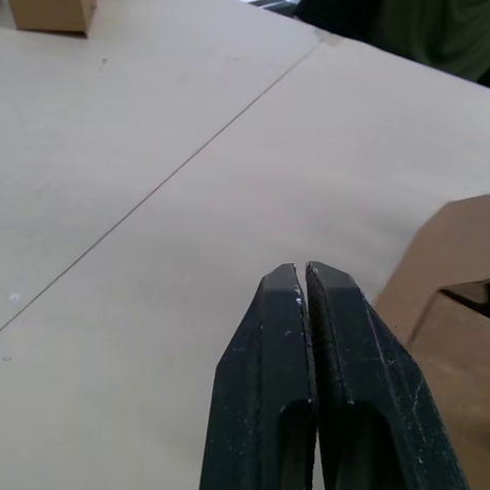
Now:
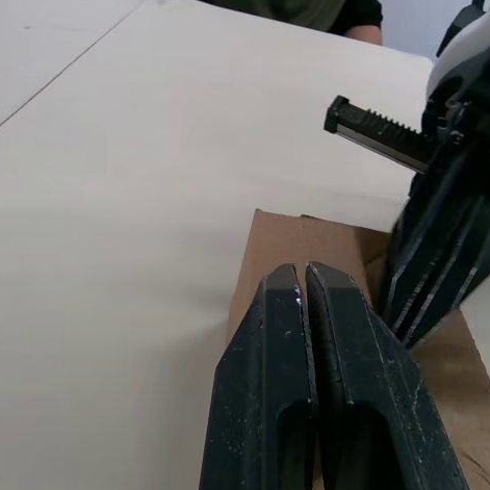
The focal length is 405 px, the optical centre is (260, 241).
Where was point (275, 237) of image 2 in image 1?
[430, 260]
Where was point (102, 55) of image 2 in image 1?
[284, 89]
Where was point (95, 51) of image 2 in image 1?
[279, 84]
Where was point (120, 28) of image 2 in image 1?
[299, 66]
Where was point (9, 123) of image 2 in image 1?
[217, 136]
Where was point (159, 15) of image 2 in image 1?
[332, 57]
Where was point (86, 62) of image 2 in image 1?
[272, 94]
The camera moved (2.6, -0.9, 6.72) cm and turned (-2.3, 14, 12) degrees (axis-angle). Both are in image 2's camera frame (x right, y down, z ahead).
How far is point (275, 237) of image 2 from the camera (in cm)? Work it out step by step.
Same point in image 1: (430, 260)
Lens distortion: small
Corrected for the turn = (430, 260) rotated by (2.3, -14, -12) degrees = (322, 220)
Shift in x = 322 − 275 = 47 px
Pixels from centre = 322 − 260 = 62 px
Depth = (focal length × move right − pixels from centre × move ahead) ÷ shift = (405 × 2.6 − 62 × 6.72) ÷ 47 = (1053 − 416.64) ÷ 47 = 636.36 ÷ 47 = 13.5 cm
